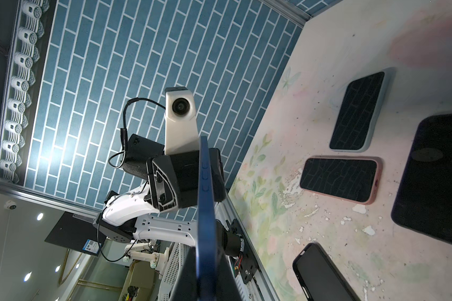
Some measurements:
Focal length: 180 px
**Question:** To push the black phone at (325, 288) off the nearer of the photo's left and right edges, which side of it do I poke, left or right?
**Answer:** left

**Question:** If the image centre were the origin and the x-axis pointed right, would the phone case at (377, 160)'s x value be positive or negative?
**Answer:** positive

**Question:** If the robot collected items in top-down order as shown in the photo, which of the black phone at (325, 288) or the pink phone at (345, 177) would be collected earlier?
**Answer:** the pink phone

